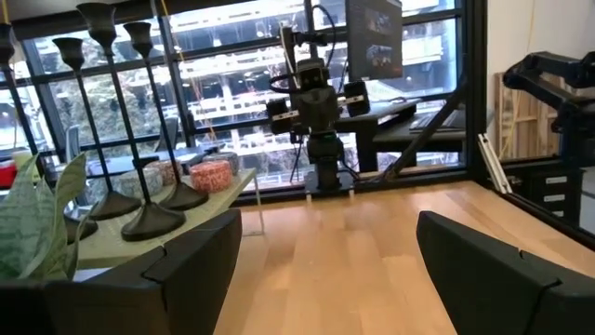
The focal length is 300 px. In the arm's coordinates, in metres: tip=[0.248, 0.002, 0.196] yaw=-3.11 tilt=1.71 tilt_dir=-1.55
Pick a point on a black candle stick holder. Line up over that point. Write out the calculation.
Black candle stick holder: pixel (184, 198)
Spot straight below the gripper: below the image
Gap right in the image ≈ -0.177 m
Gap up in the image ≈ 0.285 m
Image right, in the arm's axes = (cos(yaw), sin(yaw)) = (cos(-3.11), sin(-3.11)) = (-1.000, -0.032)
Image up, in the arm's axes = (-sin(yaw), cos(yaw)) = (0.032, -1.000)
Move = gap right × image right + gap up × image up = -0.177 × (-1.000, -0.032) + 0.285 × (0.032, -1.000) = (0.186, -0.279) m
Target = tip + move = (0.248, 0.002) + (0.186, -0.279) = (0.434, -0.277) m
Length of the move = √(0.186² + (-0.279)²) = 0.335 m
Lined up already (within 0.02 m)? 0.335 ≥ 0.02, so no
